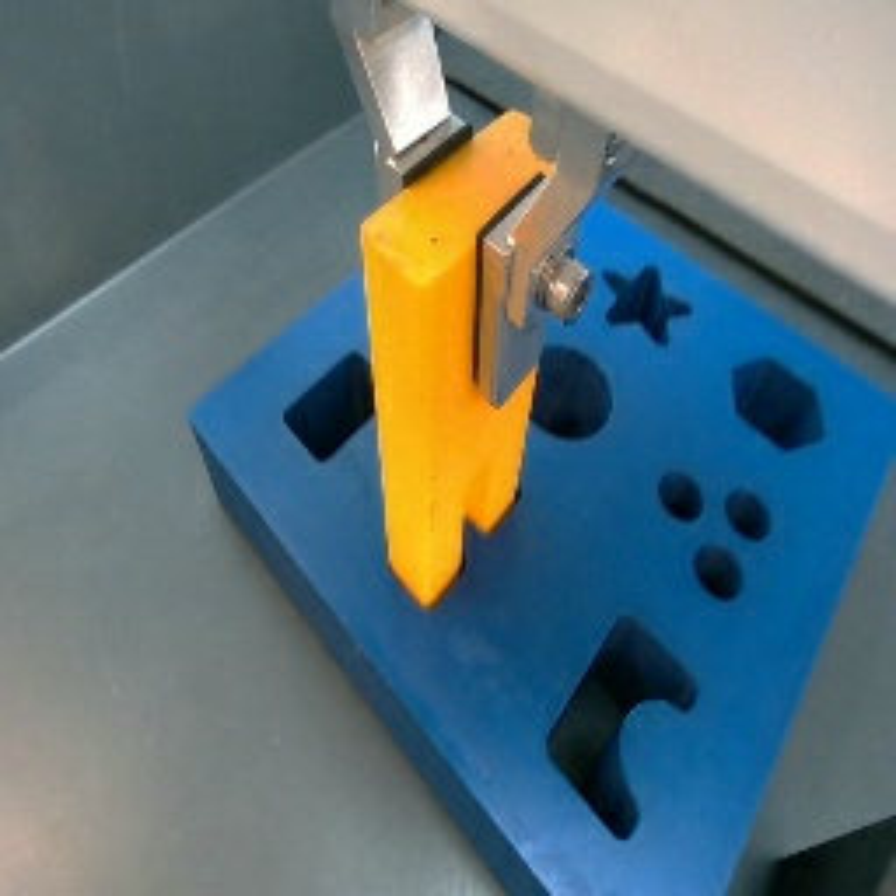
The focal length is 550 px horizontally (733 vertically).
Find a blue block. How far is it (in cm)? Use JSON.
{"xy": [603, 698], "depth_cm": 22.8}
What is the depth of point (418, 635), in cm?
18.7
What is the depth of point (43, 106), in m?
0.29
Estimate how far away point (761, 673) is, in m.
0.18
